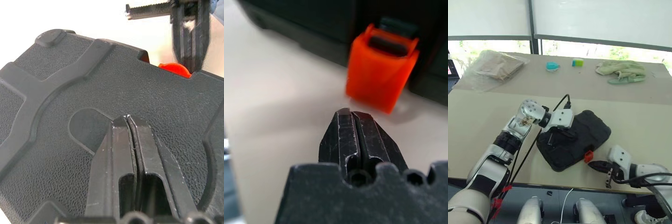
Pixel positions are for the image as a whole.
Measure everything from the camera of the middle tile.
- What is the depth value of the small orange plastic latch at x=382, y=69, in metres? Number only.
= 0.079
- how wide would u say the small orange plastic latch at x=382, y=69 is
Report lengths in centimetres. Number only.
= 2.8
